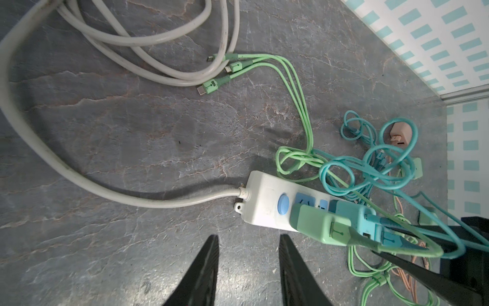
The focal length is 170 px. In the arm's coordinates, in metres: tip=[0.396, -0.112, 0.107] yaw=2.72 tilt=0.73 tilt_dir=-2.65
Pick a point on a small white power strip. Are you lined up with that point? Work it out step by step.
Small white power strip: pixel (265, 208)
Going straight down, the gripper lands at: (201, 208)
Gap right in the picture ≈ 0.060 m
Gap up in the picture ≈ -0.002 m
Picture right, in the arm's axes = (cos(yaw), sin(yaw)) = (cos(2.72), sin(2.72)) = (-0.912, 0.409)
Picture up, in the arm's axes = (-sin(yaw), cos(yaw)) = (-0.409, -0.912)
Move = gap right × picture right + gap up × picture up = 0.060 × (-0.912, 0.409) + (-0.002) × (-0.409, -0.912) = (-0.054, 0.026) m
Target = tip + move = (0.396, -0.112) + (-0.054, 0.026) = (0.342, -0.086) m
Length of the move = √((-0.054)² + 0.026²) = 0.060 m
Lined up (within 0.02 m)? 0.060 ≥ 0.02, so no
